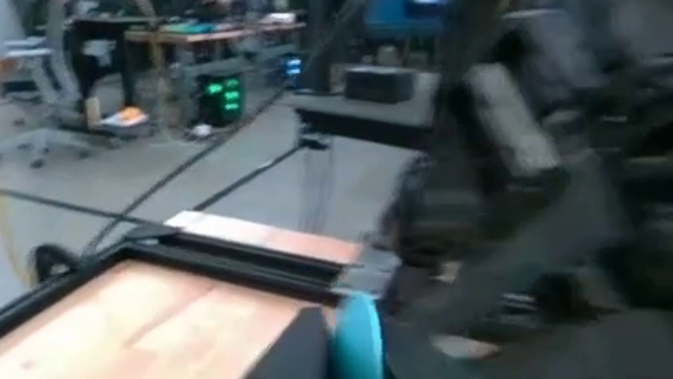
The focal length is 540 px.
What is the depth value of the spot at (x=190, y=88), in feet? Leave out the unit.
15.2
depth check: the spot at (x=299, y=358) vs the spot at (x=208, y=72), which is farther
spot at (x=208, y=72)
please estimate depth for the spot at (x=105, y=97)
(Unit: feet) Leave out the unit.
15.3
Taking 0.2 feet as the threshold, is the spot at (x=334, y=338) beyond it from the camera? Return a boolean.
True
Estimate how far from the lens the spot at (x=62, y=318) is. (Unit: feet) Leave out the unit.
1.8
